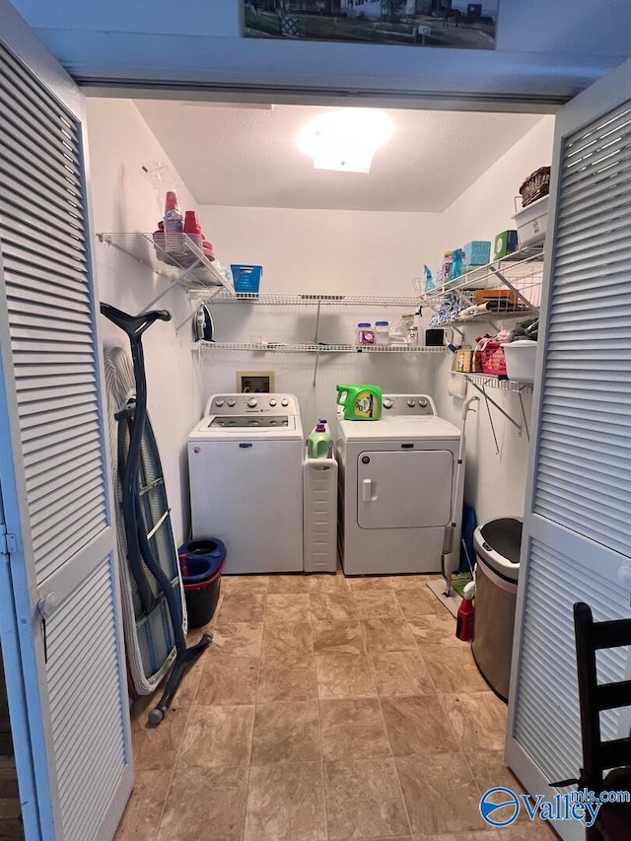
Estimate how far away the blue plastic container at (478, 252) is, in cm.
191.7
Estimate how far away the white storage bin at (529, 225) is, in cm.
135.5
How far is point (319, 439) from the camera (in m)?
2.465
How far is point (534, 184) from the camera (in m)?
1.360
